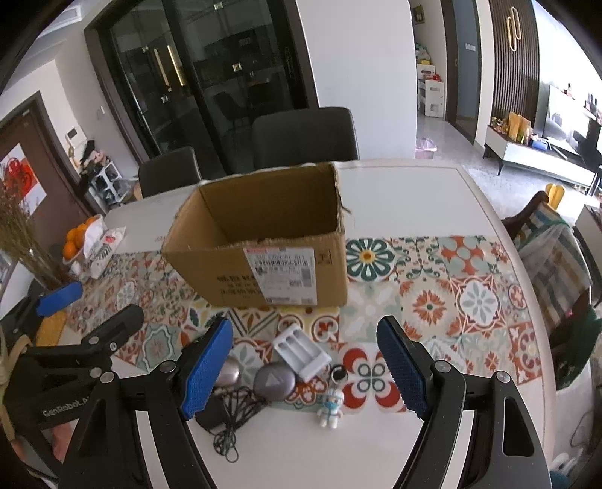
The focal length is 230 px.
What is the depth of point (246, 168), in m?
1.685
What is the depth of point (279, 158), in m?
0.774
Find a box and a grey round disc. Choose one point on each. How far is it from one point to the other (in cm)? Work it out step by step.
Box: at (278, 233), depth ≈ 42.4 cm
Grey round disc: at (274, 382), depth ≈ 25.8 cm
Gap across the image ≈ 20.1 cm
Depth gap = 42.4 - 25.8 = 16.6 cm
Distance = sqrt(gap across the image^2 + depth gap^2) = sqrt(20.1^2 + 16.6^2) = 26.1 cm
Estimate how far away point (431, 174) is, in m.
0.506
